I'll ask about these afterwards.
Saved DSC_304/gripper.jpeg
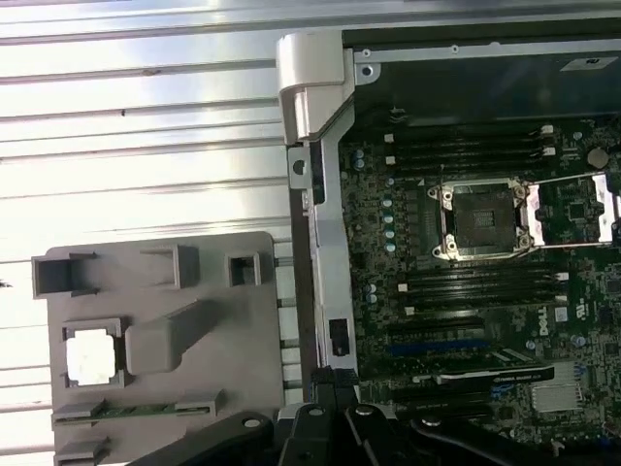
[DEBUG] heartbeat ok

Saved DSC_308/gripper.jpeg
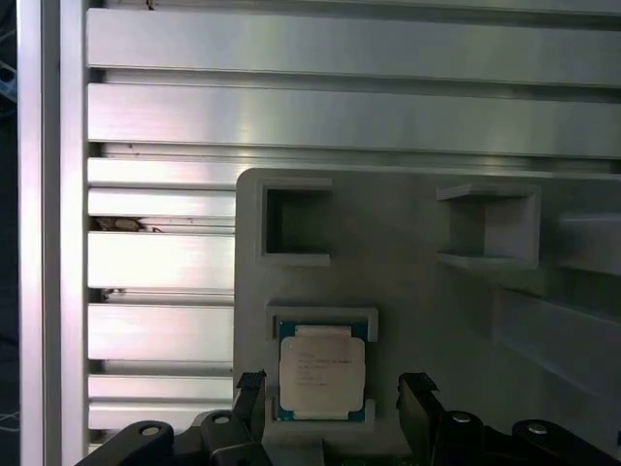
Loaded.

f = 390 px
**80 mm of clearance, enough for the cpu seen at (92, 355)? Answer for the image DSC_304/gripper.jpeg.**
yes

